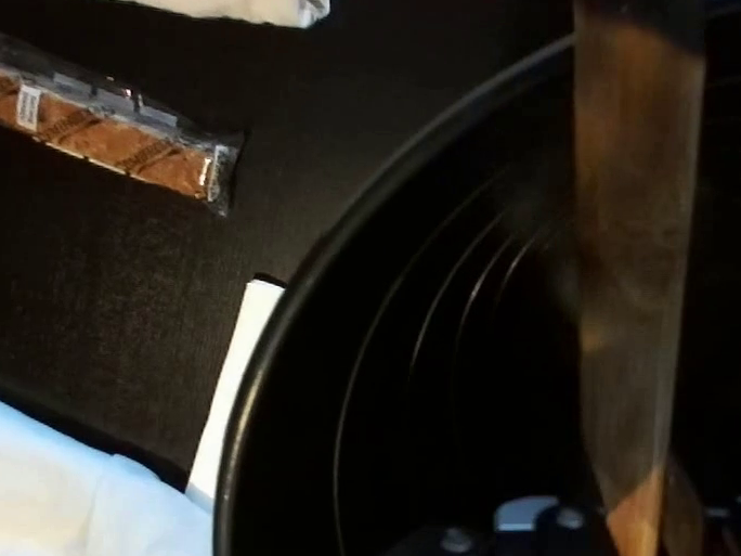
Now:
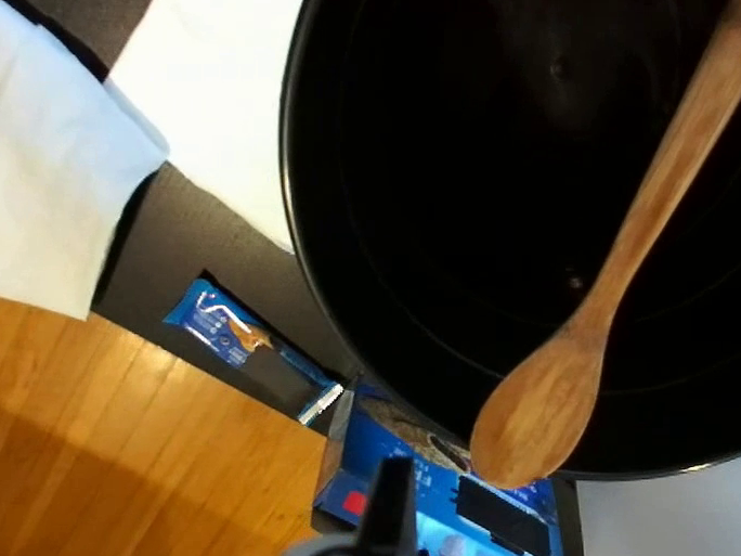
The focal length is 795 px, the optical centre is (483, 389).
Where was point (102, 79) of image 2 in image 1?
[182, 487]
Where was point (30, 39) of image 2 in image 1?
[107, 471]
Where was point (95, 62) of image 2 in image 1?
[173, 470]
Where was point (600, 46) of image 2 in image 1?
[698, 302]
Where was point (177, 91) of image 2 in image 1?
hidden
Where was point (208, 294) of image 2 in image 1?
out of view
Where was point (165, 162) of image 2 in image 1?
hidden
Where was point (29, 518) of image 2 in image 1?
out of view
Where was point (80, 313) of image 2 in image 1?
out of view
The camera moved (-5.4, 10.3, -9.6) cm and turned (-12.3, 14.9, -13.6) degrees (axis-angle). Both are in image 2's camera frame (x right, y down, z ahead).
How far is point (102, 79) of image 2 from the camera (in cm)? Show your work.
Same point in image 1: (182, 487)
Lens distortion: small
Corrected for the turn = (182, 487) rotated by (12.3, -14.9, 13.6) degrees = (-85, 205)
Parallax in x = -85 - 102 = -187 px
Pixels from centre = -85 - 483 = -568 px
Depth = (focal length × move right - pixels from centre × move ahead) / parallax = (795 × (-5.4) - (-568) × (-9.6)) / (-187) = (-4293 - 5452.8) / (-187) = -9745.8 / (-187) = 52.1 cm
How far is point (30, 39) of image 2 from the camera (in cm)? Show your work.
Same point in image 1: (107, 471)
Lens distortion: small
Corrected for the turn = (107, 471) rotated by (12.3, -14.9, 13.6) degrees = (-185, 162)
Parallax in x = -185 - 30 = -215 px
Pixels from centre = -185 - 483 = -668 px
Depth = (focal length × move right - pixels from centre × move ahead) / parallax = (795 × (-5.4) - (-668) × (-9.6)) / (-215) = (-4293 - 6412.8) / (-215) = -10705.8 / (-215) = 49.8 cm
